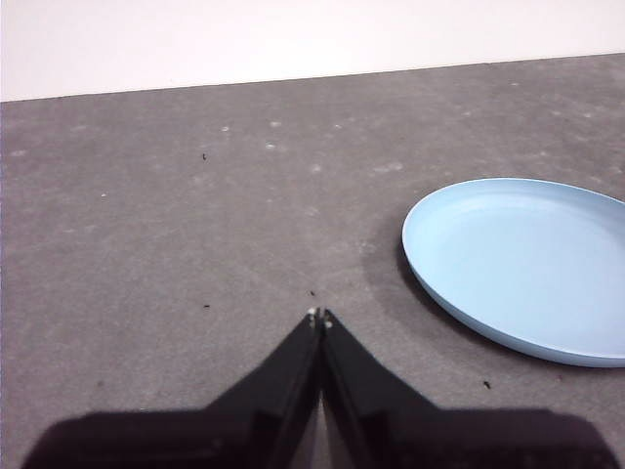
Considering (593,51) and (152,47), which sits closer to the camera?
(152,47)

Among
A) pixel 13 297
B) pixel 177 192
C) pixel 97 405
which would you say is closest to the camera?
pixel 97 405

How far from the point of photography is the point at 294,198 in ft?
1.401

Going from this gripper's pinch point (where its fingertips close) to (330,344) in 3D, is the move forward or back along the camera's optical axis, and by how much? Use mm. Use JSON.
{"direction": "back", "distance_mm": 28}

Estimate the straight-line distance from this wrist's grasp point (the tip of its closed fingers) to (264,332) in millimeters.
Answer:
161

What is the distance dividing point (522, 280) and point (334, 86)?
1.649ft

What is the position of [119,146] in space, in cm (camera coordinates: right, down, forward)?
(-24.0, -10.7, 53.4)

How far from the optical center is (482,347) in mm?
274

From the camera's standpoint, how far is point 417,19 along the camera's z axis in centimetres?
75.8

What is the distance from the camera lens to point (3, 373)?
0.261 meters

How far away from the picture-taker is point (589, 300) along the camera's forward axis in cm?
30.0

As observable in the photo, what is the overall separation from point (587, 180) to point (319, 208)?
276 mm

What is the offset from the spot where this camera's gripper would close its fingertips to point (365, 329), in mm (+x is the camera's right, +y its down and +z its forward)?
(30, 34, 154)

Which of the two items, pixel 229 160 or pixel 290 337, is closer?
pixel 290 337

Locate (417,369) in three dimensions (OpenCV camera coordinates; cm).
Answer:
(5.7, 7.9, 26.1)

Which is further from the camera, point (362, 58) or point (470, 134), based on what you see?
point (362, 58)

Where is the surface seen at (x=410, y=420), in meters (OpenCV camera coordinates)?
(0.011, 0.023, 0.055)

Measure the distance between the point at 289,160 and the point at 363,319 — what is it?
0.254 m

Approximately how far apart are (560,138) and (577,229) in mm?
225

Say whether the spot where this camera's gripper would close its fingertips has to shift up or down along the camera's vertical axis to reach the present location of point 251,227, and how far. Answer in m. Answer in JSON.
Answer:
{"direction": "up", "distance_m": 0.034}

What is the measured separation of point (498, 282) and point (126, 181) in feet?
1.204

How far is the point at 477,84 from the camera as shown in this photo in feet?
2.362

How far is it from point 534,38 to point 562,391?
779mm

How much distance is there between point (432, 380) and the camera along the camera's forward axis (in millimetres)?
255

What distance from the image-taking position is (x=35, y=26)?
2.094 ft

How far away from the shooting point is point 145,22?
66.9 cm

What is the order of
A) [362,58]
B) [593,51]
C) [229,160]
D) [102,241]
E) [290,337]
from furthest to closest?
[593,51], [362,58], [229,160], [102,241], [290,337]
